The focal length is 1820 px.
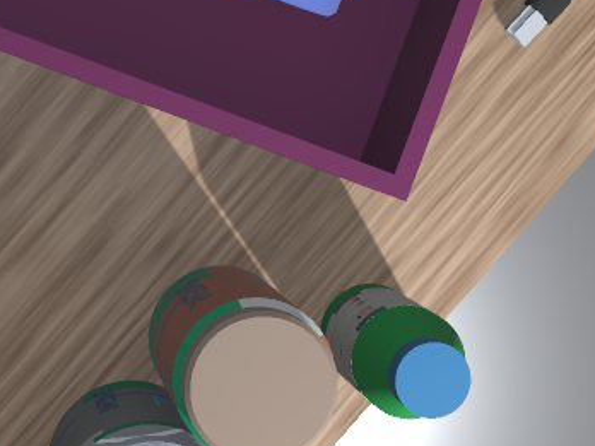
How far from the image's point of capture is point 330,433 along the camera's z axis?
2.715 feet

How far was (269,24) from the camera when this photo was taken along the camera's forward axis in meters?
0.802

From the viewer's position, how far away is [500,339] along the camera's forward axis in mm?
1704

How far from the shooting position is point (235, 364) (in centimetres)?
68.3

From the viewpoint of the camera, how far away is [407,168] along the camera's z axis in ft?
2.444

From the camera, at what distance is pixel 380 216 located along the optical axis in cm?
82.2
